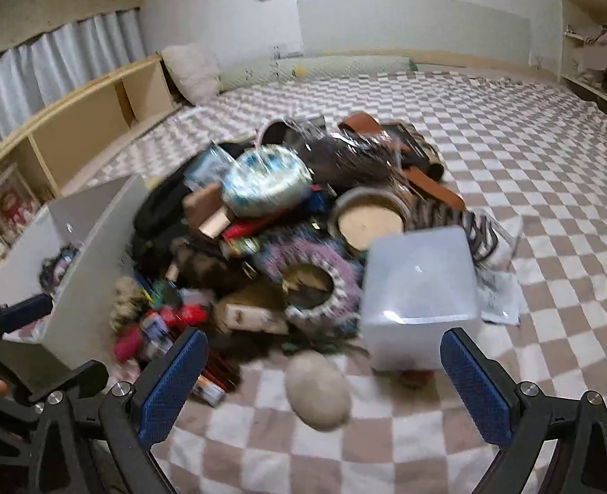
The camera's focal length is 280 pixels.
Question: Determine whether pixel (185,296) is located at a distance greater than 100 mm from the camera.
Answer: Yep

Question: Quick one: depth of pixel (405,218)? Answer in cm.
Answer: Around 27.6 cm.

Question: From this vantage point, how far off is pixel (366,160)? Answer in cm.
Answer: Maybe 28.3 cm.

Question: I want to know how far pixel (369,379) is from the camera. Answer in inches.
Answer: Approximately 8.1 in.

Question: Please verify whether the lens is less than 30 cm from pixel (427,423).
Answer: Yep

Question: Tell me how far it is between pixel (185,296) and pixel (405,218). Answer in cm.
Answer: Approximately 23.8 cm.

